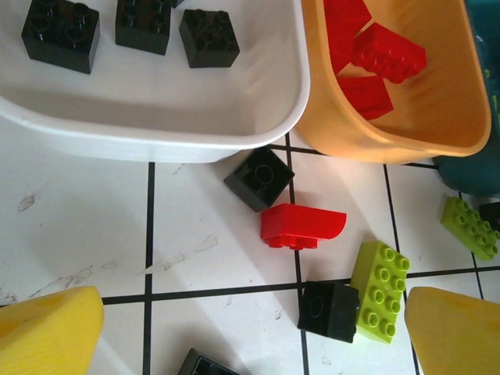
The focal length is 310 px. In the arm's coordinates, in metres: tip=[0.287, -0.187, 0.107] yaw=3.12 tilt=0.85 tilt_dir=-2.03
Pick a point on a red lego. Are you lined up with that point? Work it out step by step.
Red lego: at (295, 226)
Where the gripper would land if lowered straight down: (178, 291)
Gap right in the image ≈ 0.060 m
Gap up in the image ≈ 0.037 m
Image right, in the arm's axes = (cos(yaw), sin(yaw)) = (cos(3.12), sin(3.12)) = (-1.000, 0.022)
Image up, in the arm's axes = (-sin(yaw), cos(yaw)) = (-0.022, -1.000)
Move = gap right * image right + gap up * image up = 0.060 * (-1.000, 0.022) + 0.037 * (-0.022, -1.000) = (-0.061, -0.036) m
Target = tip + move = (0.287, -0.187) + (-0.061, -0.036) = (0.226, -0.223) m
Distance to move = sqrt((-0.061)^2 + (-0.036)^2) = 0.071 m
Lined up (within 0.02 m)? 0.071 >= 0.02, so no
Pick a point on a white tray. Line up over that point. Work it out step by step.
White tray: at (143, 107)
Where the gripper would land if lowered straight down: (178, 291)
Gap right in the image ≈ -0.030 m
Gap up in the image ≈ 0.110 m
Image right, in the arm's axes = (cos(yaw), sin(yaw)) = (cos(3.12), sin(3.12)) = (-1.000, 0.022)
Image up, in the arm's axes = (-sin(yaw), cos(yaw)) = (-0.022, -1.000)
Move = gap right * image right + gap up * image up = -0.030 * (-1.000, 0.022) + 0.110 * (-0.022, -1.000) = (0.028, -0.111) m
Target = tip + move = (0.287, -0.187) + (0.028, -0.111) = (0.315, -0.298) m
Distance to move = sqrt(0.028^2 + (-0.111)^2) = 0.114 m
Lined up already (within 0.02 m)? 0.114 >= 0.02, so no
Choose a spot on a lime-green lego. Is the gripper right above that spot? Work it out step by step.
Lime-green lego: at (380, 269)
Where the gripper would land if lowered straight down: (178, 291)
Gap right in the image ≈ 0.138 m
Gap up in the image ≈ 0.014 m
Image right, in the arm's axes = (cos(yaw), sin(yaw)) = (cos(3.12), sin(3.12)) = (-1.000, 0.022)
Image up, in the arm's axes = (-sin(yaw), cos(yaw)) = (-0.022, -1.000)
Move = gap right * image right + gap up * image up = 0.138 * (-1.000, 0.022) + 0.014 * (-0.022, -1.000) = (-0.138, -0.011) m
Target = tip + move = (0.287, -0.187) + (-0.138, -0.011) = (0.149, -0.198) m
Distance to move = sqrt((-0.138)^2 + (-0.011)^2) = 0.138 m
Lined up (within 0.02 m)? 0.138 >= 0.02, so no
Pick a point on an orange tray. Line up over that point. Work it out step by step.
Orange tray: at (440, 116)
Where the gripper would land if lowered straight down: (178, 291)
Gap right in the image ≈ 0.214 m
Gap up in the image ≈ 0.145 m
Image right, in the arm's axes = (cos(yaw), sin(yaw)) = (cos(3.12), sin(3.12)) = (-1.000, 0.022)
Image up, in the arm's axes = (-sin(yaw), cos(yaw)) = (-0.022, -1.000)
Move = gap right * image right + gap up * image up = 0.214 * (-1.000, 0.022) + 0.145 * (-0.022, -1.000) = (-0.217, -0.140) m
Target = tip + move = (0.287, -0.187) + (-0.217, -0.140) = (0.070, -0.327) m
Distance to move = sqrt((-0.217)^2 + (-0.140)^2) = 0.258 m
Lined up already (within 0.02 m)? 0.258 >= 0.02, so no
